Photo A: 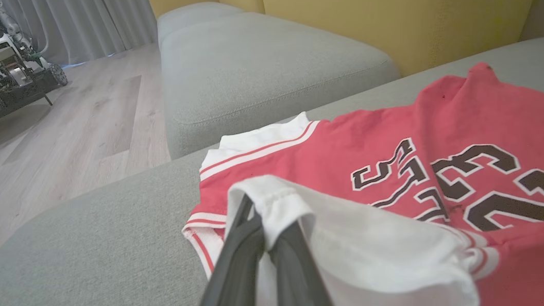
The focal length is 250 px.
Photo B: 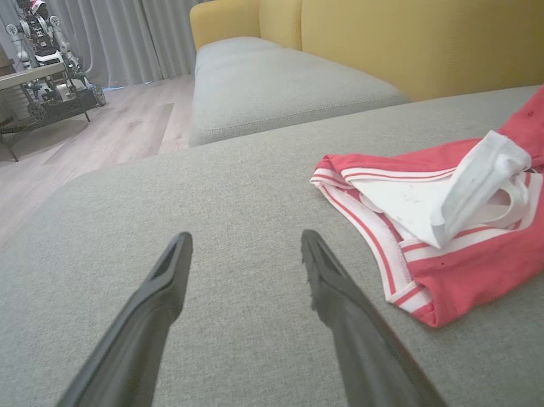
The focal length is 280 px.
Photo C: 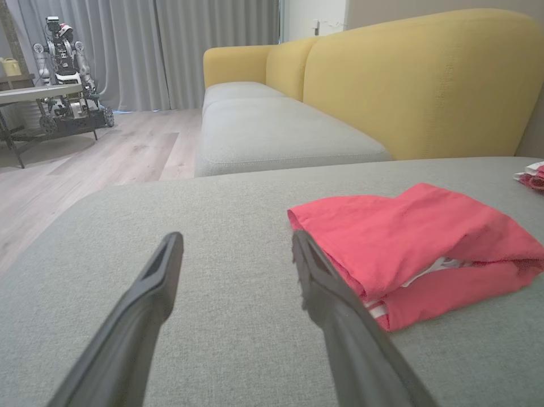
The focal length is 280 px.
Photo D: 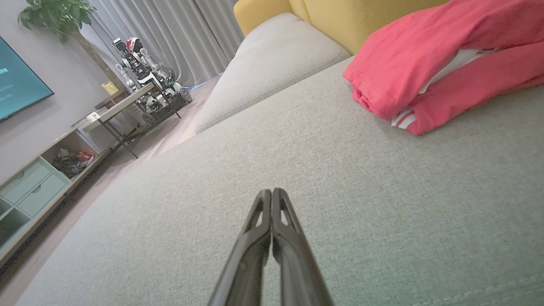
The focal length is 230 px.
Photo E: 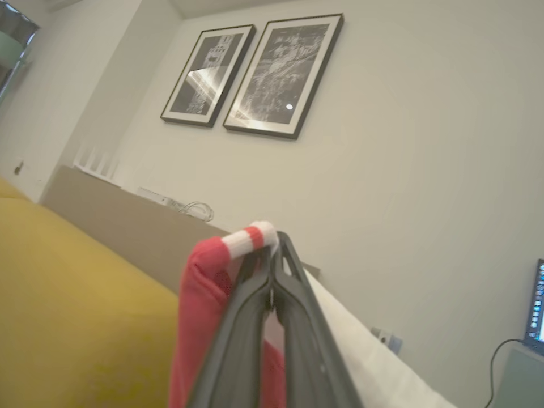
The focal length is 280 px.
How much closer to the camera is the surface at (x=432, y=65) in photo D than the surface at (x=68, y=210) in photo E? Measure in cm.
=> 110.5 centimeters
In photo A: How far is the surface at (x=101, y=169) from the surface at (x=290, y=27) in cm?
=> roughly 94.4 centimeters
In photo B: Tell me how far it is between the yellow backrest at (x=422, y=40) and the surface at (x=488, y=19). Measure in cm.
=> roughly 12.9 centimeters
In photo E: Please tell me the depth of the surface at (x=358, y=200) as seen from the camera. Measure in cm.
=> roughly 96.6 centimeters
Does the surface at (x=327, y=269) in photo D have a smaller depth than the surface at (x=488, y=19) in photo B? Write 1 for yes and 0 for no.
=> 1
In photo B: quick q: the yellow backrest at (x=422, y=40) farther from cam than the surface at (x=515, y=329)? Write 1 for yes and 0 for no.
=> 1
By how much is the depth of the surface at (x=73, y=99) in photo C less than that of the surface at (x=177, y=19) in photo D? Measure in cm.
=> 99.1 centimeters
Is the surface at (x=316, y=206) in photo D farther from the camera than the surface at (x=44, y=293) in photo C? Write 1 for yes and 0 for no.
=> 0
